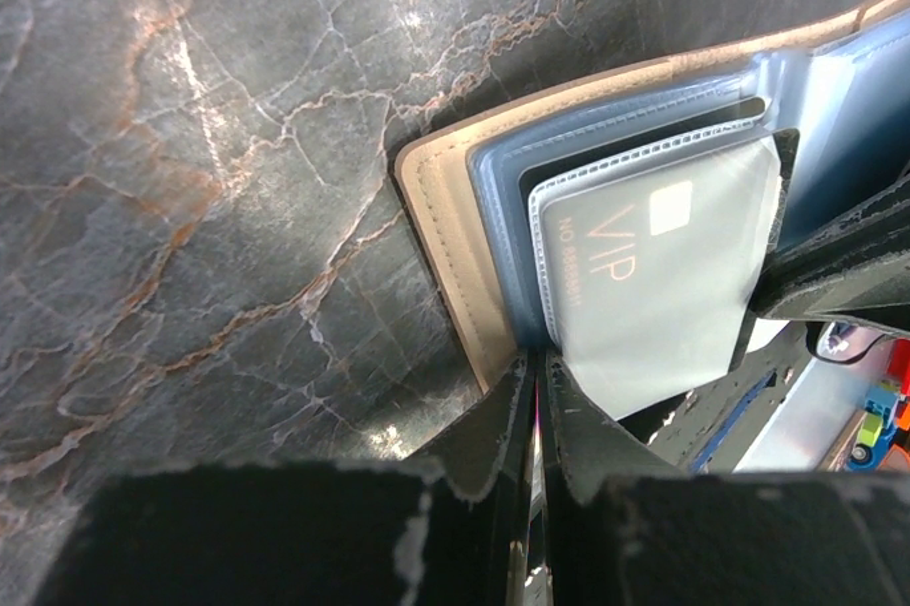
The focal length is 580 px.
What's the horizontal offset of the tan cover at column 432, row 174 from the tool tip in this view? Left 0.7 inches.
Find the depth of the tan cover at column 432, row 174. 4.2 inches.
